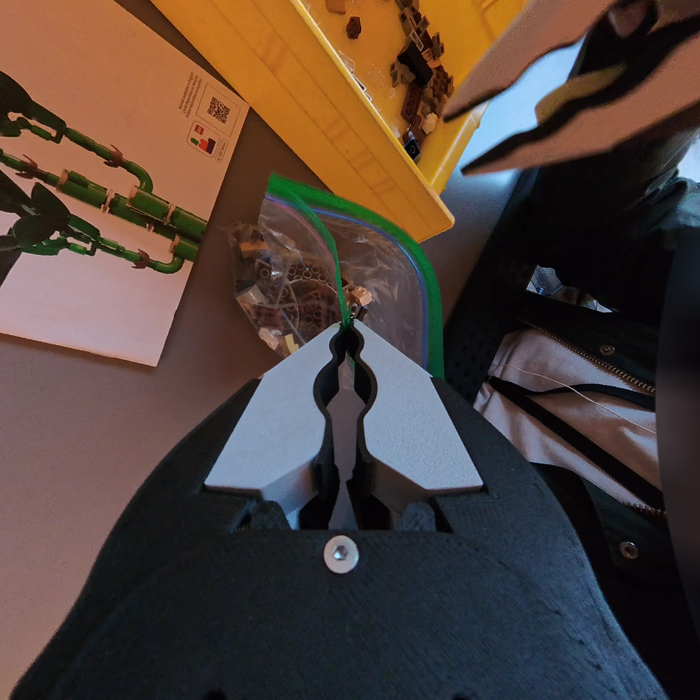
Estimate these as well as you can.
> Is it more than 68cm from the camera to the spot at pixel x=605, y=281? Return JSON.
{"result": false}
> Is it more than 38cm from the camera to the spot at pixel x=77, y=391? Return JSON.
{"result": false}
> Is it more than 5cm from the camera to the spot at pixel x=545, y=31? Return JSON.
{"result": true}
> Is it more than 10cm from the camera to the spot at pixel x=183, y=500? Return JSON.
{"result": false}
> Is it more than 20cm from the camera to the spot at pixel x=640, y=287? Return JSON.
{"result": true}
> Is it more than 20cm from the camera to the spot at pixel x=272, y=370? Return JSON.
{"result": false}
